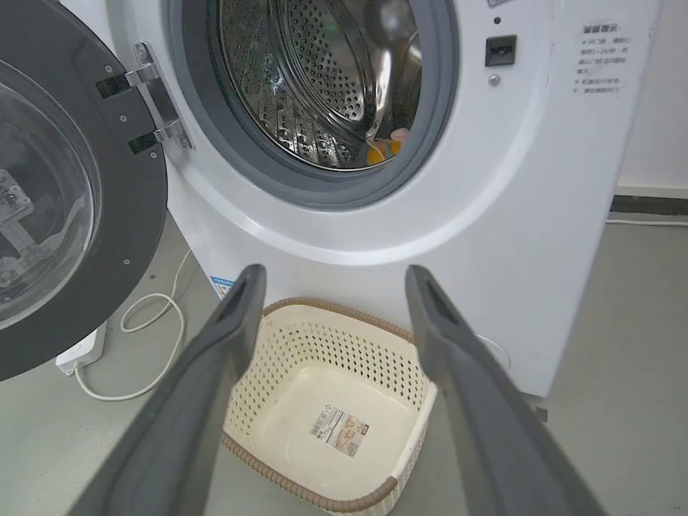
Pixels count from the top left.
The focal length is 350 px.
- Can you tell if the door at (120, 216) is more than 35cm away from the camera? Return JSON.
- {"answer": true}
- How far is the spot at pixel (345, 314) from me, looking through this camera (cm)? Return JSON.
- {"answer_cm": 54.8}
- whether the spot at pixel (118, 343) is farther from the viewer than the spot at pixel (21, 34)
Return JSON.
- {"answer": true}
- Report the depth difference of the spot at pixel (292, 155) with respect to the spot at pixel (474, 166). In cm, please. Return JSON.
- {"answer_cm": 19.0}
